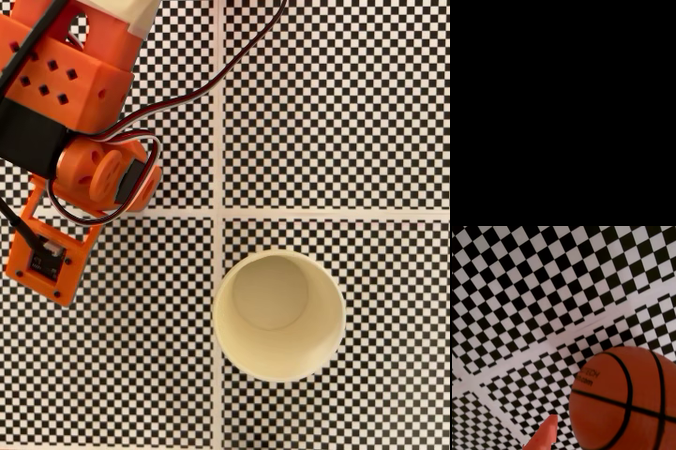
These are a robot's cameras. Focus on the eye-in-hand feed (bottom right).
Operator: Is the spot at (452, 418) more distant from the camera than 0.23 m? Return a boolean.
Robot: False
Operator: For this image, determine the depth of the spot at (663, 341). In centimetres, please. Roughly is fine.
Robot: Roughly 10 cm
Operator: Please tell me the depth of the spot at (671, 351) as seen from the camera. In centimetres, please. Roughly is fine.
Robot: Roughly 11 cm
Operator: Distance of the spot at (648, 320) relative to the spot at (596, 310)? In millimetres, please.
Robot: Roughly 34 mm
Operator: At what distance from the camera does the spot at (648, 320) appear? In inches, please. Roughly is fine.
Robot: Roughly 4 in
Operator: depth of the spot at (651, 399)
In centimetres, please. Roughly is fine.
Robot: Roughly 6 cm
